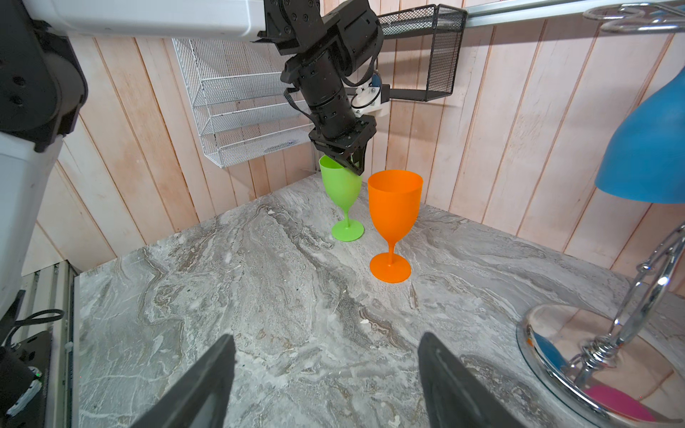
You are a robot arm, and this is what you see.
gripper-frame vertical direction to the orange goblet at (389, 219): down
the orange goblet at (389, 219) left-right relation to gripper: right
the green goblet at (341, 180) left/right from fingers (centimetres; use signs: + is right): +3.3
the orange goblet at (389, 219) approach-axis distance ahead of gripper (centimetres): 25.5
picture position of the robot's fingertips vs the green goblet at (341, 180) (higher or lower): lower
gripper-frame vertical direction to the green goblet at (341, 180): down
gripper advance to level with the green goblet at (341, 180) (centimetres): 35.8
